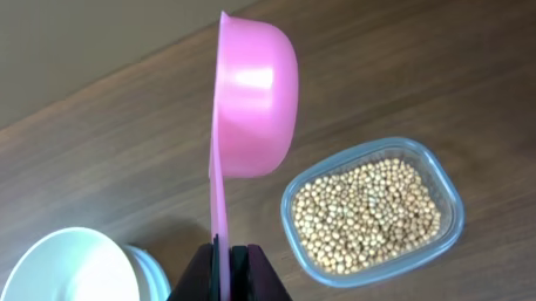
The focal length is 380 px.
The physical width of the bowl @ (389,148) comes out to 6.3 inches.
